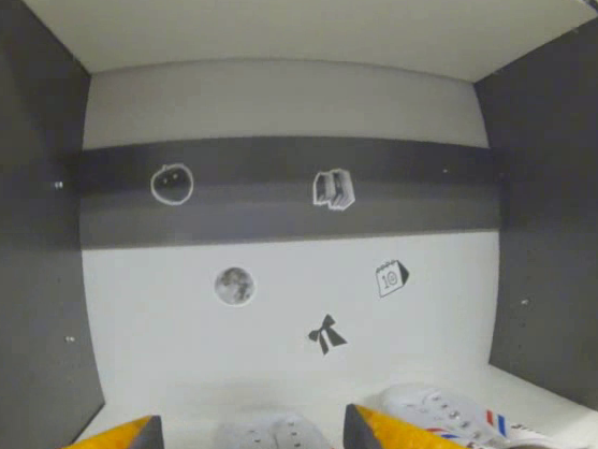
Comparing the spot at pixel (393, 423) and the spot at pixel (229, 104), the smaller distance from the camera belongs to the spot at pixel (393, 423).
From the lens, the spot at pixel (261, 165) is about 15 inches away.
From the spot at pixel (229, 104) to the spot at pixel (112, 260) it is 10 inches.
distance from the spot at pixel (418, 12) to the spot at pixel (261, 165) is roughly 11 inches
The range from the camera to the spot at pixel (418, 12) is 11 inches.
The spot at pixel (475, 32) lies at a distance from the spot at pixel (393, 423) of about 17 inches.
